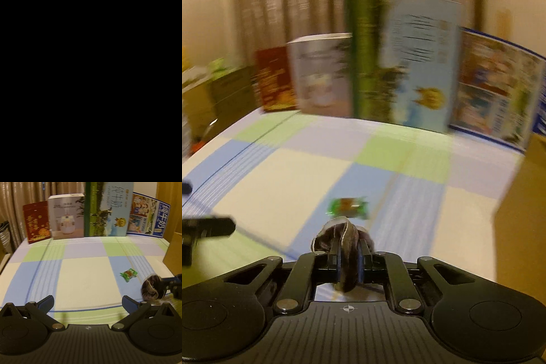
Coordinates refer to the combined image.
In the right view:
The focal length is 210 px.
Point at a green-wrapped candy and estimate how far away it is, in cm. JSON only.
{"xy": [348, 207], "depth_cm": 24.2}
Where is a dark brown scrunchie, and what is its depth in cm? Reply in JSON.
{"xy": [345, 243], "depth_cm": 12.8}
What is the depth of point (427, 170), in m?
0.305
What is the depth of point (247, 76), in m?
1.052
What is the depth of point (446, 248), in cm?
20.9
